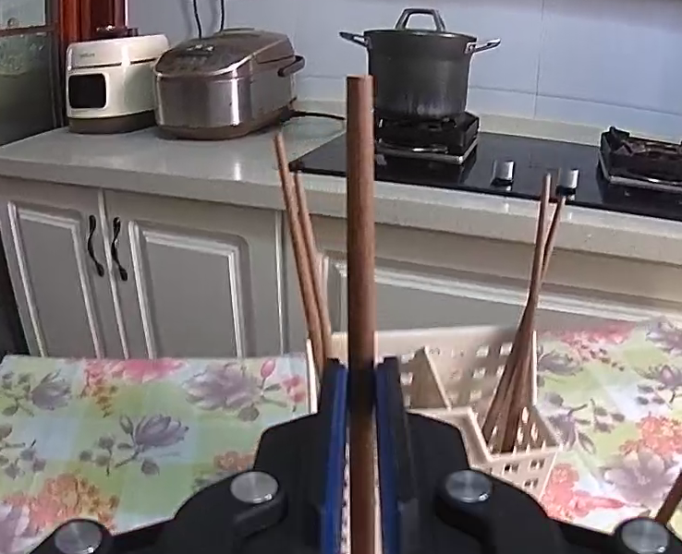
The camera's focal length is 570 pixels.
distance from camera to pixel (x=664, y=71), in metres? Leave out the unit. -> 1.081
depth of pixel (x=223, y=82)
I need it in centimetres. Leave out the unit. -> 107.7
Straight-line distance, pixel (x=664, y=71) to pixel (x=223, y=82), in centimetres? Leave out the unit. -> 97.4
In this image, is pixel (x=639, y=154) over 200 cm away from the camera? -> no
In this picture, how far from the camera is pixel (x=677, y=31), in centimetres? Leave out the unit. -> 103.1
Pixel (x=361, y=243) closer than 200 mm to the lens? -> yes
